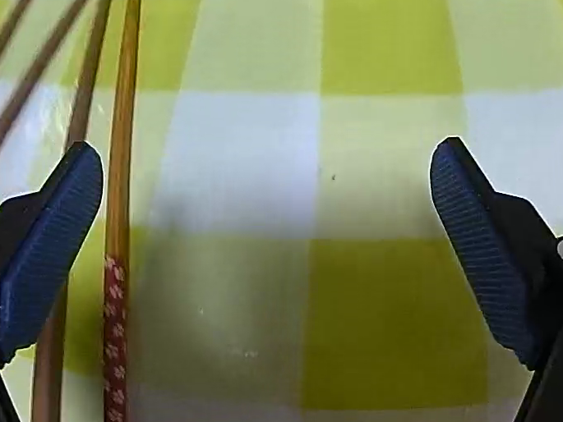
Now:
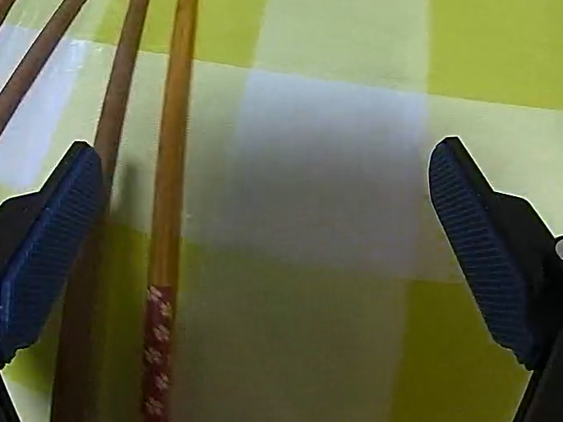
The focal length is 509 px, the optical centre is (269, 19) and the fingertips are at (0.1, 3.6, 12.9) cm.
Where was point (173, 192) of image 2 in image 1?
[122, 189]
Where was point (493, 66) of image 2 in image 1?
[379, 66]
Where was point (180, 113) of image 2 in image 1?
[126, 130]
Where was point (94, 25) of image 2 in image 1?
[60, 73]
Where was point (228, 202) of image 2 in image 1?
[164, 192]
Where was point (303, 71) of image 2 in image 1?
[219, 88]
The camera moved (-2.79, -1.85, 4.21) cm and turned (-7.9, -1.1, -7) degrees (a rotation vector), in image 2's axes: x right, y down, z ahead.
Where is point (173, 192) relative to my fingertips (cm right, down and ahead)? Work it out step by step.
Match in image 1: (122, 189)
Lens distortion: large, but it mostly cancels out here
Without the rotation = (122, 189) rotated by (7.9, 1.1, 7) degrees = (122, 96)
Parallax in y = 96 − 192 = -96 px
Pixels from centre = 96 − 19 = 77 px
Depth = (focal length × move down − pixels from centre × move ahead) ÷ parallax = (509 × (-1.85) − 77 × 4.21) ÷ (-96) = (-941.65 − 324.17) ÷ (-96) = -1265.82 ÷ (-96) = 13.2 cm
Right of the camera ≈ -2.6 cm
Down from the camera ≈ 4.7 cm
Offset = (right, down, depth) − fingertips = (-2.6, 4.7, 13.2) − (0.1, 3.6, 12.9) = (-2.7, 1.1, 0.3) cm
Would the fingertips close on that exact spot? maybe
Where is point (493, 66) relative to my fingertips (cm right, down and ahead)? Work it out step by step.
Match in image 1: (379, 66)
Lens distortion: too large to triangulate
Depth by eye ≈ 15.5 cm
Right of the camera ≈ 7.4 cm
Down from the camera ≈ 1.5 cm
Offset = (right, down, depth) − fingertips = (7.4, 1.5, 15.5) − (0.1, 3.6, 12.9) = (7.3, -2.1, 2.6) cm
Would the fingertips close on that exact spot? no
